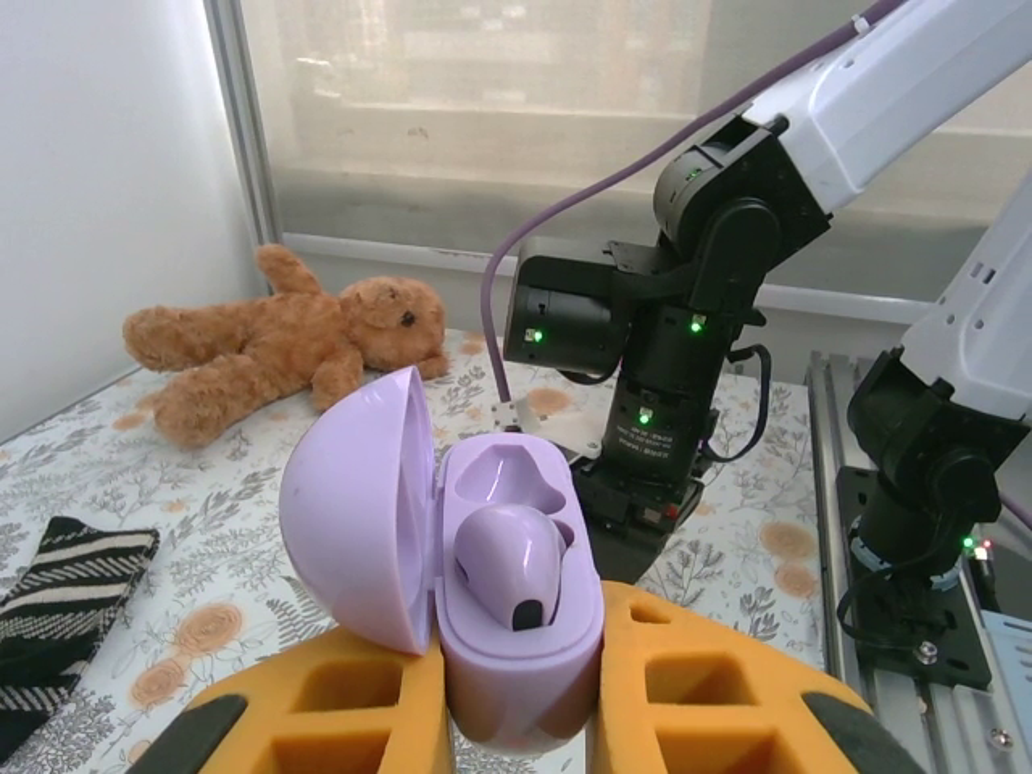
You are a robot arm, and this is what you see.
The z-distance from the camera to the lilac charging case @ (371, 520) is 2.7 in.
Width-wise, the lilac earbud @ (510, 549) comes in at 0.5 in.
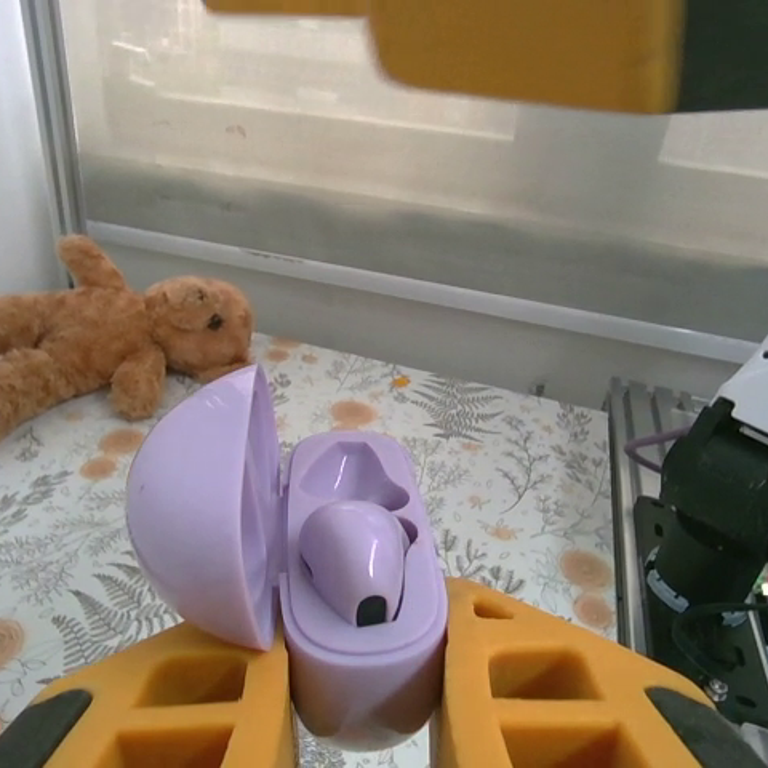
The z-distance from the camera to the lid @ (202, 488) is 2.8 in.
